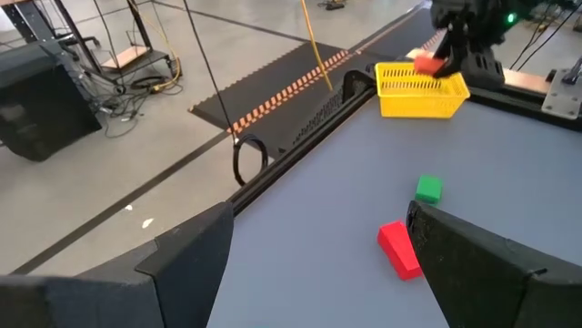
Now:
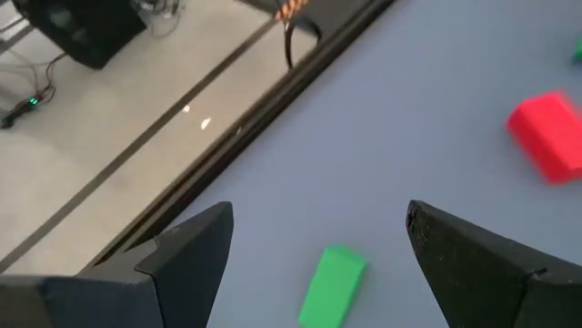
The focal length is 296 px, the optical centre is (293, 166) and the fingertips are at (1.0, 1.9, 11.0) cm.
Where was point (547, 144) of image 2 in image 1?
[396, 254]
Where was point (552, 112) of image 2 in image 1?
[397, 233]
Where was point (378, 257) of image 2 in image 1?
out of view
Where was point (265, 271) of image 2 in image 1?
out of view
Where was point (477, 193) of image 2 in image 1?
[357, 288]
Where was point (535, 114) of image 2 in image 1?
[389, 234]
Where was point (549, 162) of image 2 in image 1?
[398, 266]
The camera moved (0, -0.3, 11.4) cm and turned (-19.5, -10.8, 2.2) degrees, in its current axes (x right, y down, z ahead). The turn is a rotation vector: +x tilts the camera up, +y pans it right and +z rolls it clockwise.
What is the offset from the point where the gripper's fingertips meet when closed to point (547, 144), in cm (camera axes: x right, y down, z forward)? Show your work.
In image 1: (396, 254)
Lens distortion: small
Without the rotation = (396, 254) rotated by (19.5, 10.8, -2.2) degrees = (460, 148)
Disparity in x = 460 - 547 = -87 px
Pixels from centre = 460 - 293 = 167 px
Depth = (focal length * move right - pixels from centre * move ahead) / disparity = (296 * 0 - 167 * 11.4) / (-87) = (0 - 1903.8) / (-87) = -1903.8 / (-87) = 21.9 cm
Right of the camera: about 19.2 cm
Down from the camera: about -1.7 cm
Offset = (right, down, depth) - fingertips = (19.2, -1.7, 21.9) - (1.0, 1.9, 11.0) = (18.2, -3.6, 10.9) cm
Between the fingers? no
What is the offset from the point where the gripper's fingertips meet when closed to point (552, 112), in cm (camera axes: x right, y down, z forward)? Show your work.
In image 1: (397, 233)
Lens distortion: small
Without the rotation = (397, 233) rotated by (19.5, 10.8, -2.2) degrees = (464, 127)
Disparity in x = 464 - 552 = -88 px
Pixels from centre = 464 - 293 = 171 px
Depth = (focal length * move right - pixels from centre * move ahead) / disparity = (296 * 0 - 171 * 11.4) / (-88) = (0 - 1949.4) / (-88) = -1949.4 / (-88) = 22.2 cm
Right of the camera: about 19.8 cm
Down from the camera: about -4.1 cm
Offset = (right, down, depth) - fingertips = (19.8, -4.1, 22.2) - (1.0, 1.9, 11.0) = (18.8, -6.0, 11.2) cm
Between the fingers? no
